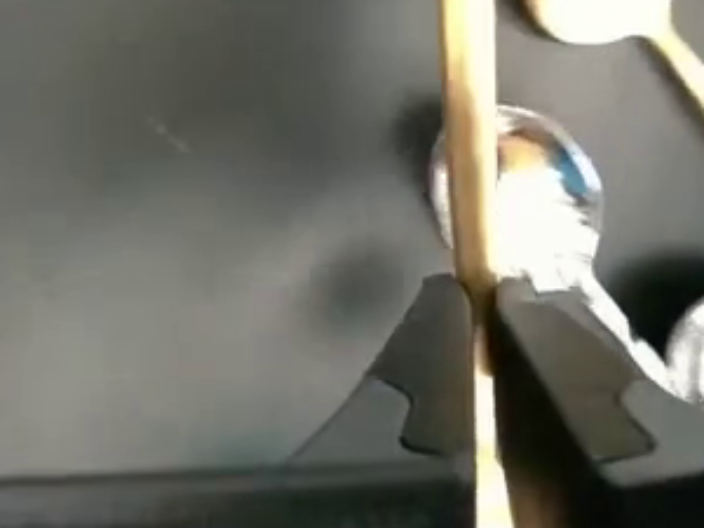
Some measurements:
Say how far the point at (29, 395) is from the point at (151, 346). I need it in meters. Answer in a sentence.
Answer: A straight line from the point at (29, 395) to the point at (151, 346) would be 0.028 m long.
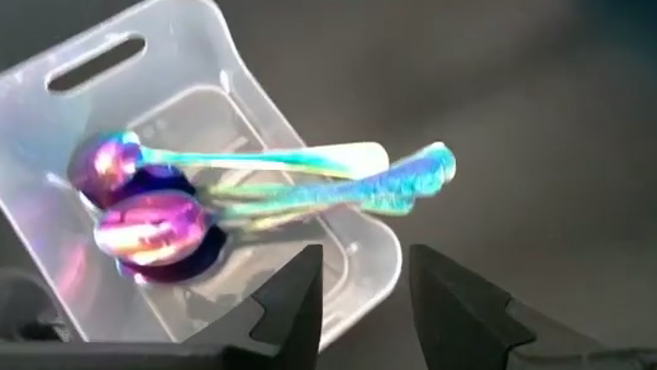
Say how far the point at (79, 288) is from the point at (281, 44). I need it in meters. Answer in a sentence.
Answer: A straight line from the point at (79, 288) to the point at (281, 44) would be 0.213 m long.
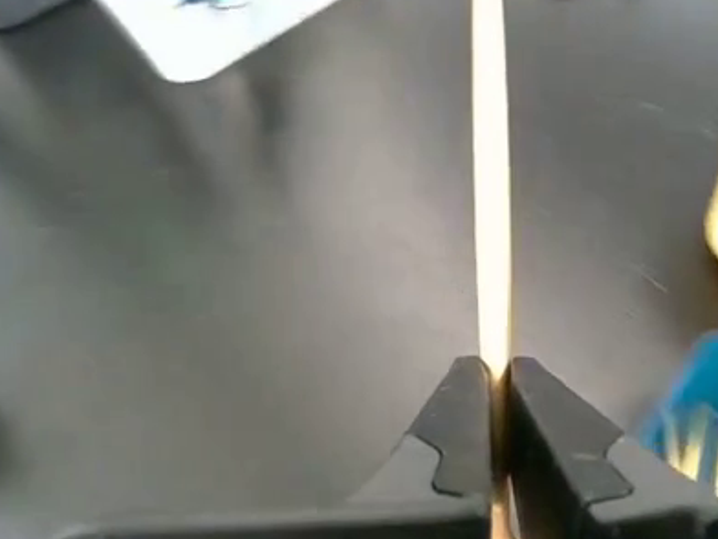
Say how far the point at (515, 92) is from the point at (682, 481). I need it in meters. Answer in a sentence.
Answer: A straight line from the point at (515, 92) to the point at (682, 481) would be 0.373 m long.
